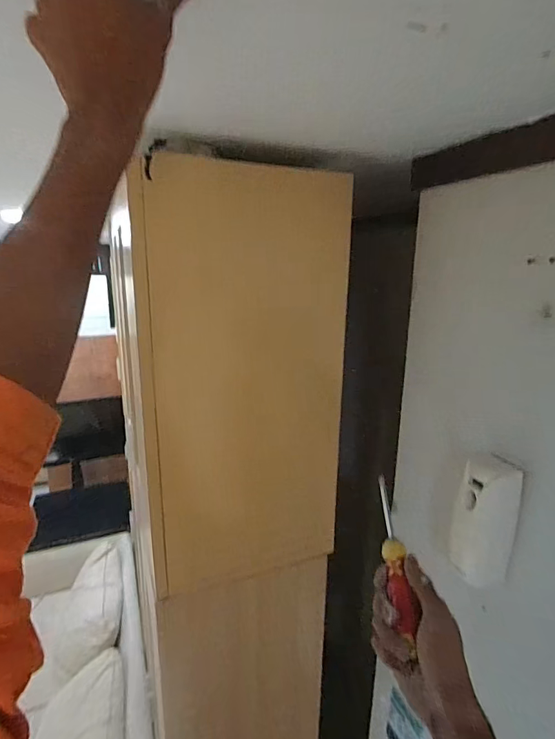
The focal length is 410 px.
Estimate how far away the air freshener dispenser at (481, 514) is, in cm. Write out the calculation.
Edges: (497, 456), (472, 585)
Physical span: about 23.8 cm
Span in the image = sqrt((497 - 472)^2 + (585 - 456)^2) = 131 px
Depth = focal length * physical span / span in the image = 410 * 23.8 / 131 = 74.5 cm
